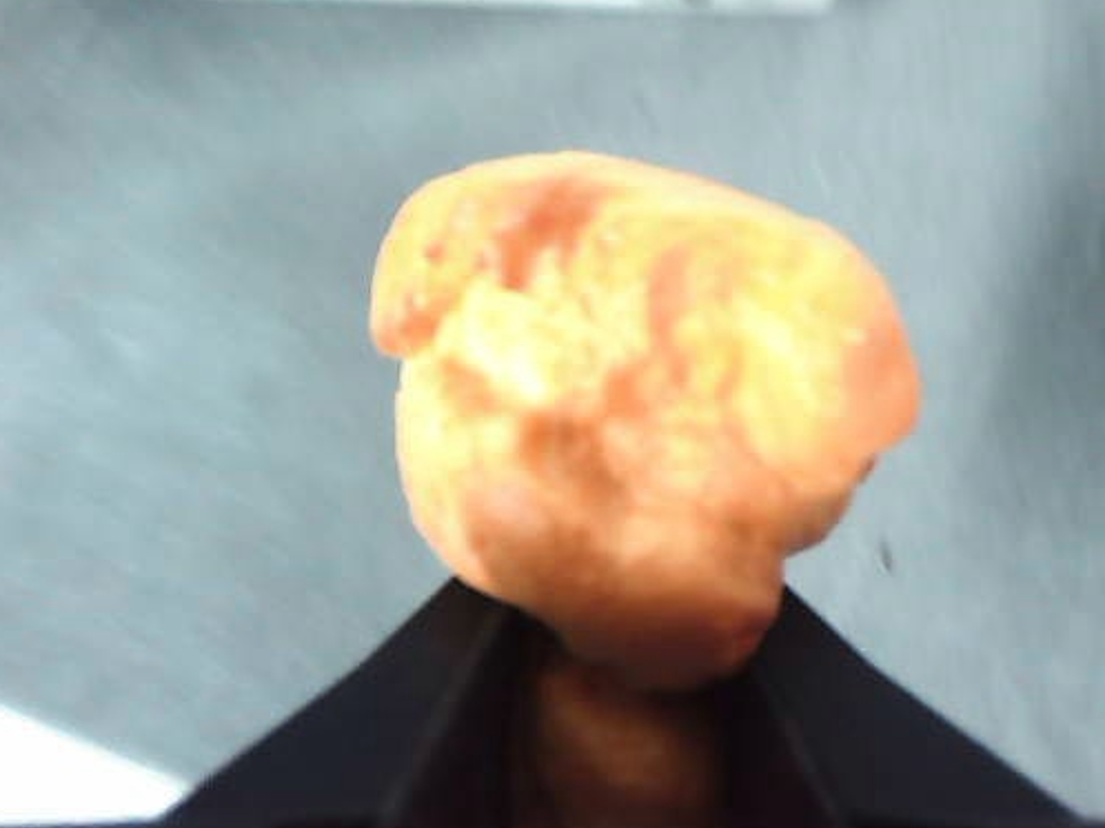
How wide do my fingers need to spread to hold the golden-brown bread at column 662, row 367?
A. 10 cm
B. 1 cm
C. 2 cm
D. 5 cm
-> D
